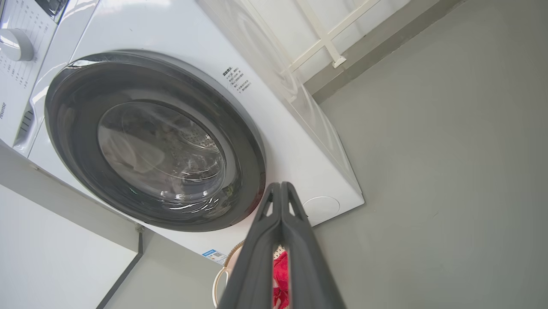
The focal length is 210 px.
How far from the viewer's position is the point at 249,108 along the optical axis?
0.381 meters

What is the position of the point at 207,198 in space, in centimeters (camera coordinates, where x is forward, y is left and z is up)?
(54.5, 17.2, -11.7)

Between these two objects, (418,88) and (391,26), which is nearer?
(418,88)

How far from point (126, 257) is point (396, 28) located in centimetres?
201.7

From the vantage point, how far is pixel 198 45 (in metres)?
0.325

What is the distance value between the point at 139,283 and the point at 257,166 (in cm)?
139.3

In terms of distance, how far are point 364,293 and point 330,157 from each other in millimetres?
277

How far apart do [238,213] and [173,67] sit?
34.6 cm

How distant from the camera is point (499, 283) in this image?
0.933 feet

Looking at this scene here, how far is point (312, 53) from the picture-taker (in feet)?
3.205

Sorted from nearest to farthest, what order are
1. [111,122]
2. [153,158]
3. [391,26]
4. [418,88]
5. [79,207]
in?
[111,122] < [153,158] < [418,88] < [391,26] < [79,207]

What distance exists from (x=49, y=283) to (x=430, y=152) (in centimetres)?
205.6

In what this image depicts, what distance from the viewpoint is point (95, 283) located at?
51.29 inches

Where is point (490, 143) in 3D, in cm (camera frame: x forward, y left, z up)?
(41.1, -44.7, 2.1)

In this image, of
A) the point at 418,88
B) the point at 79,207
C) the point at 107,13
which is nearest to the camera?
the point at 107,13

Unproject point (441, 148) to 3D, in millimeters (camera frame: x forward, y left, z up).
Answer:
(483, -397, 14)

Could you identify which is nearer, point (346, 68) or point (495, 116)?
point (495, 116)

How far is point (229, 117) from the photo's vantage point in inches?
13.80

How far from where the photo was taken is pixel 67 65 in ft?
1.087

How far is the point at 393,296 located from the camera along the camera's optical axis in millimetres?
370

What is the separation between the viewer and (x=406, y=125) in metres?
0.604

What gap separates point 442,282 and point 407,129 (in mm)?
396

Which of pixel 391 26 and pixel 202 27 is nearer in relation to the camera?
pixel 202 27
